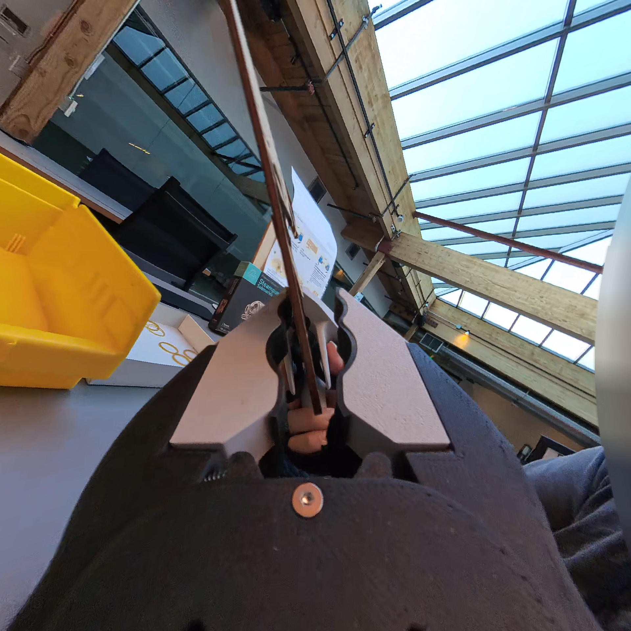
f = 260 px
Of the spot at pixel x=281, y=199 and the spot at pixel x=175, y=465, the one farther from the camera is the spot at pixel x=281, y=199.
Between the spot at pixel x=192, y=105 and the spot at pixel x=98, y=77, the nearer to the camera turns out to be the spot at pixel x=98, y=77.
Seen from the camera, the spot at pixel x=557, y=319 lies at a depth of 13 feet.
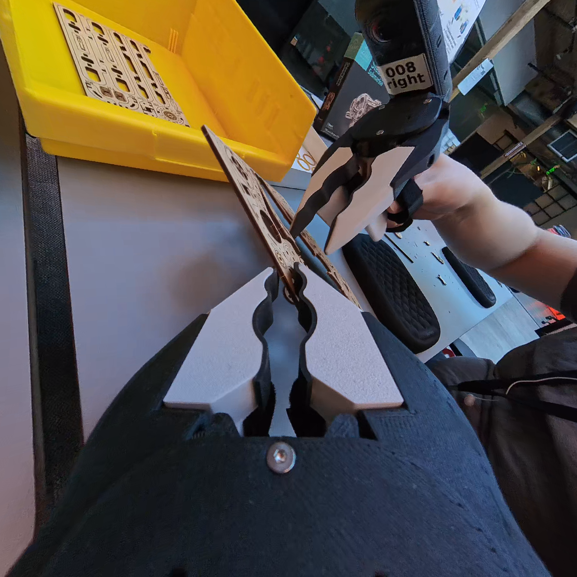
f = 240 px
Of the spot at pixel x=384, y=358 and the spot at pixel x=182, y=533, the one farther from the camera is the spot at pixel x=384, y=358.
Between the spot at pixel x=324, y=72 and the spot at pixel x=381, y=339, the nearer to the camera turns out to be the spot at pixel x=381, y=339.
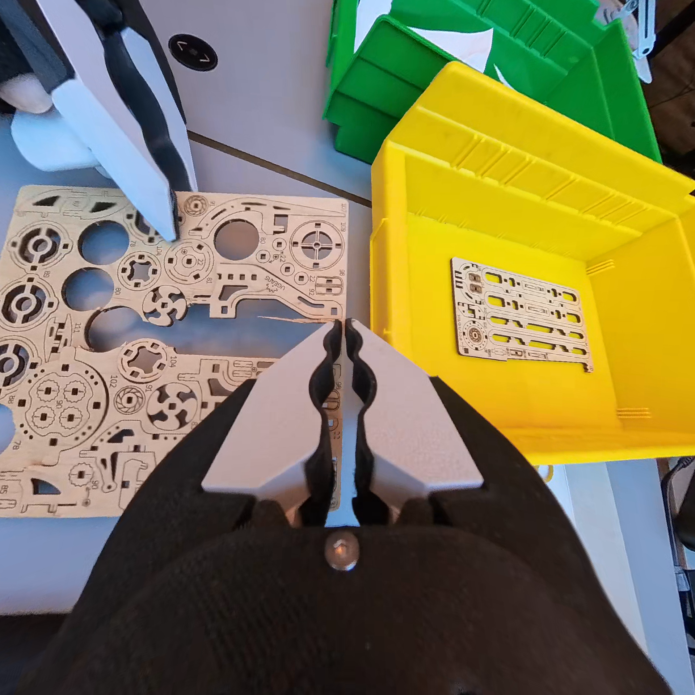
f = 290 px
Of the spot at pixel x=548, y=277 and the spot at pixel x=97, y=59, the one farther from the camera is the spot at pixel x=548, y=277.
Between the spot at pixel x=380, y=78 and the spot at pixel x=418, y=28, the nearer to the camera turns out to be the spot at pixel x=380, y=78.
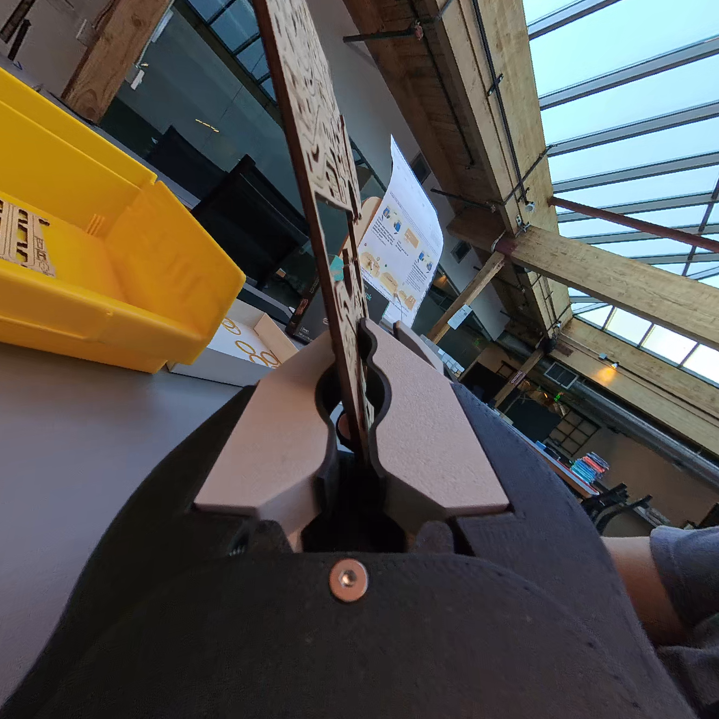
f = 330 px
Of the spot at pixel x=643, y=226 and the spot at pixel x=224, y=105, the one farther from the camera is the spot at pixel x=643, y=226.
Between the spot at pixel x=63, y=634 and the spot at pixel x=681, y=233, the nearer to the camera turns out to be the spot at pixel x=63, y=634.
